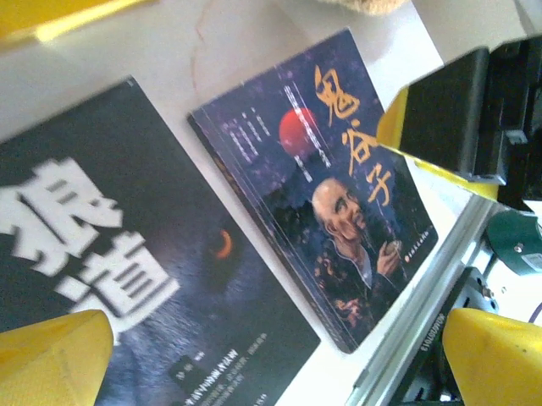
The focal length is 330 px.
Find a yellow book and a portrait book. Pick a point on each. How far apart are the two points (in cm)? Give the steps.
Yellow book: pixel (42, 20), depth ≈ 17.3 cm
Portrait book: pixel (332, 198), depth ≈ 25.6 cm
Offset across the image ≈ 19.1 cm
Depth offset = 25.6 - 17.3 = 8.3 cm
Distance = sqrt(offset across the image^2 + depth offset^2) = sqrt(19.1^2 + 8.3^2) = 20.8 cm
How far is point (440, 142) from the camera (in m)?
0.157
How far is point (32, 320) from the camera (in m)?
0.153
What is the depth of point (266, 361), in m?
0.208
